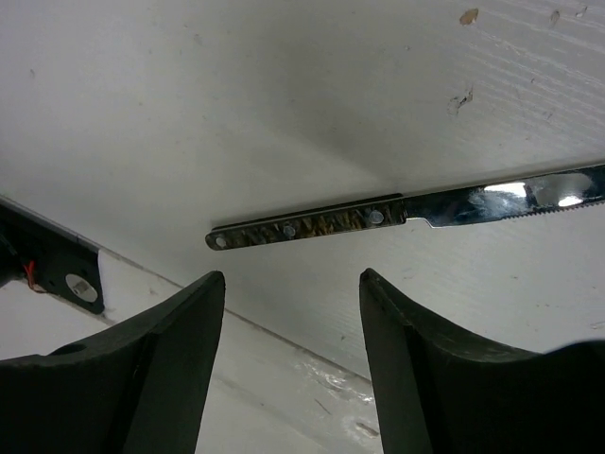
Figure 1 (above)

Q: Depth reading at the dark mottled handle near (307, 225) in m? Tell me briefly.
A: It's about 0.189 m away.
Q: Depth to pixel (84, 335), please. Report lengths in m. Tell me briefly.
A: Roughly 0.369 m.
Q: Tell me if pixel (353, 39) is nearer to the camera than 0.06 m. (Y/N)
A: N.
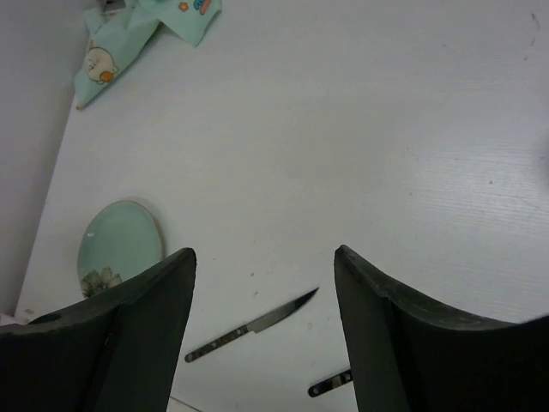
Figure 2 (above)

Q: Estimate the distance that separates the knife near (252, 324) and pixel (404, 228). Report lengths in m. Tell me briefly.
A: 0.243 m
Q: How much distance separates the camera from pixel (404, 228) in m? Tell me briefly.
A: Maybe 0.416 m.
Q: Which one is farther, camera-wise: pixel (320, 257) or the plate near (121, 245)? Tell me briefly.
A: I think the plate near (121, 245).
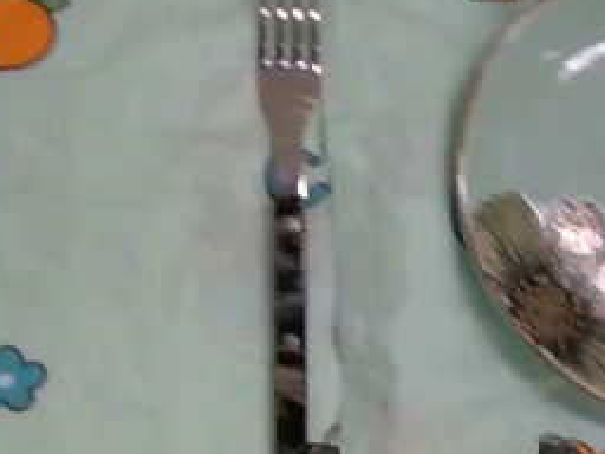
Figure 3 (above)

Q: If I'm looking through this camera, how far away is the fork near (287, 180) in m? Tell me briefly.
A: It's about 0.380 m away.
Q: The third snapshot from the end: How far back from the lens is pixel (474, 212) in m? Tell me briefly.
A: About 0.158 m from the camera.
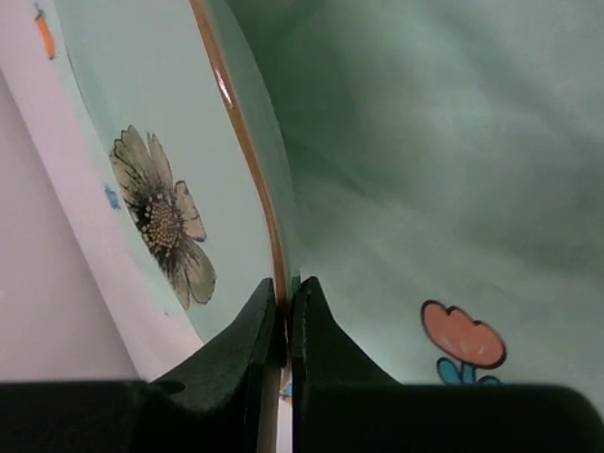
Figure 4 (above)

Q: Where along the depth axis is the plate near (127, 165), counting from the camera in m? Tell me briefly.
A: 0.258 m, roughly.
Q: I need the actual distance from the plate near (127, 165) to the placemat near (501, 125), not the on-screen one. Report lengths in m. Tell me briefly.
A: The distance is about 0.192 m.
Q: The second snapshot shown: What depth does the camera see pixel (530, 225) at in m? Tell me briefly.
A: I'd estimate 0.363 m.
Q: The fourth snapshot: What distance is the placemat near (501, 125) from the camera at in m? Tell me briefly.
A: The camera is 0.123 m from the placemat near (501, 125).
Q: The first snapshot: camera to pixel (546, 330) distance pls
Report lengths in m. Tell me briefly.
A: About 0.179 m from the camera.
